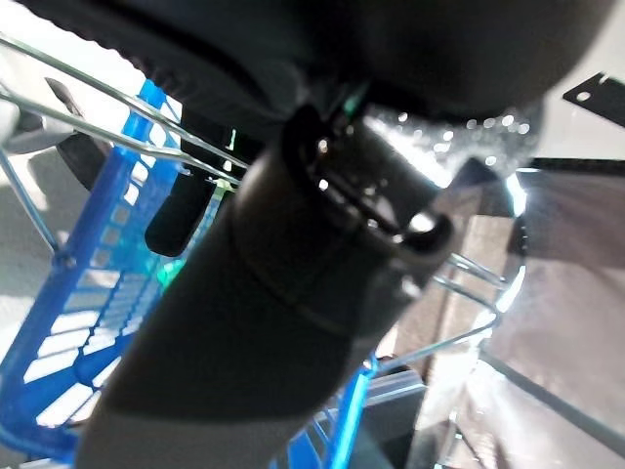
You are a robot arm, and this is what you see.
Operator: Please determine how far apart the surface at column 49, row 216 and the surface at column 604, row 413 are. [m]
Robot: That's roughly 1.054 m.
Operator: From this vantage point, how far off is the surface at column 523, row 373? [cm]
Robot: I'd say 70.1 cm.
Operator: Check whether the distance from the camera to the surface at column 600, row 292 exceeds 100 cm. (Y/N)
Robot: N
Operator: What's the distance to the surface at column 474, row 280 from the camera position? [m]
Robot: Estimated at 0.710 m.
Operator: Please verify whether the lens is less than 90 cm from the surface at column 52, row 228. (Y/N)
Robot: Y
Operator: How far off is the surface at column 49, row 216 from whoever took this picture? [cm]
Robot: Around 43.3 cm.
